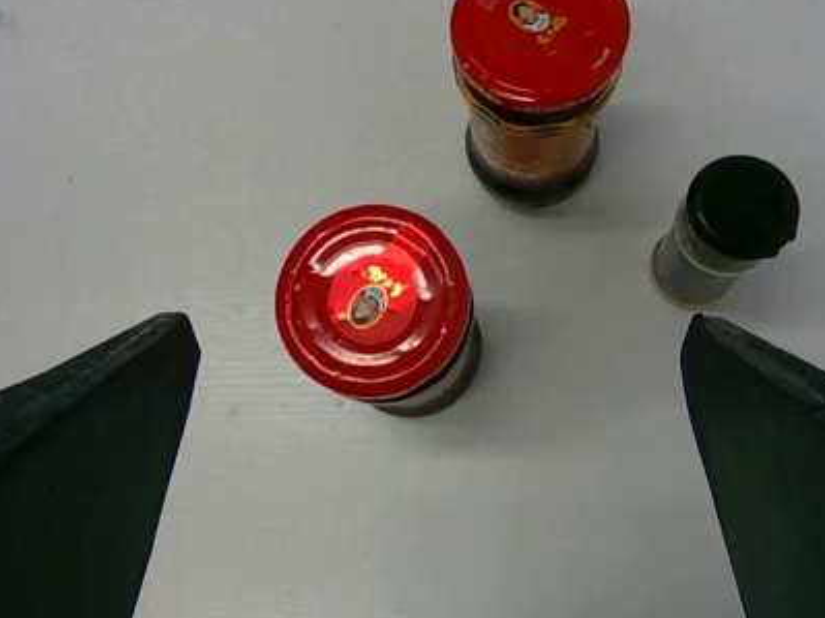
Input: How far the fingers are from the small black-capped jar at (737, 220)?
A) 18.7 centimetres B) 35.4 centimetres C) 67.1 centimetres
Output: A
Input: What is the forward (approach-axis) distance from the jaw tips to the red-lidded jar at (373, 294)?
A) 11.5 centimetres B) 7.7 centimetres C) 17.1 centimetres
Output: B
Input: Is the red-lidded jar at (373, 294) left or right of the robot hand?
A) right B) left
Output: B
